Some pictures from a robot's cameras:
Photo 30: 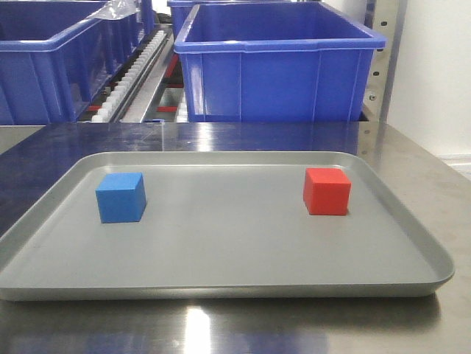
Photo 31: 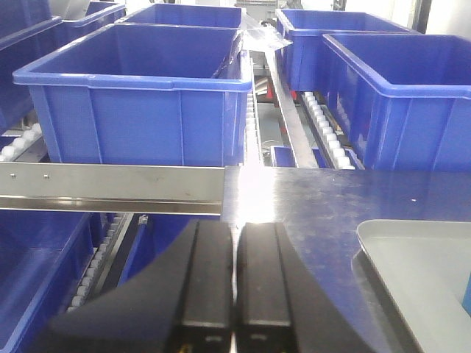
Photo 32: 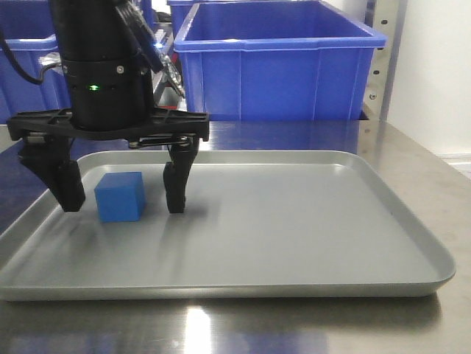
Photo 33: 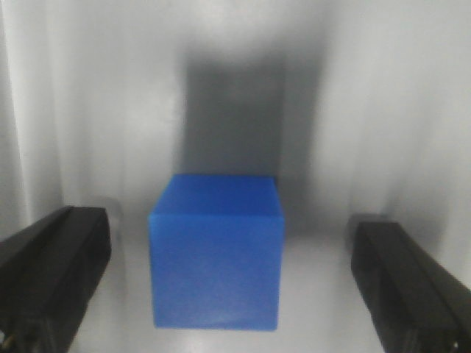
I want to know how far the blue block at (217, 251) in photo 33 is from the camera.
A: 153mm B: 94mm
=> B
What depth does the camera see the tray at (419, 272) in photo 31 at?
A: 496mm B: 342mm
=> B
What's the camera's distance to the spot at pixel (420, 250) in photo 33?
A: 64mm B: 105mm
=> B
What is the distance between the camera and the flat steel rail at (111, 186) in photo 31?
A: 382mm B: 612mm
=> B
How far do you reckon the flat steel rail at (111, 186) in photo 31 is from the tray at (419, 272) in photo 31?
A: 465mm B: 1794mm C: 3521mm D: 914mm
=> A
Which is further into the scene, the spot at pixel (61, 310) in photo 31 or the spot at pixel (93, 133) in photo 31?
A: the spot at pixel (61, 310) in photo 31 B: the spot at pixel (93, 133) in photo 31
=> A
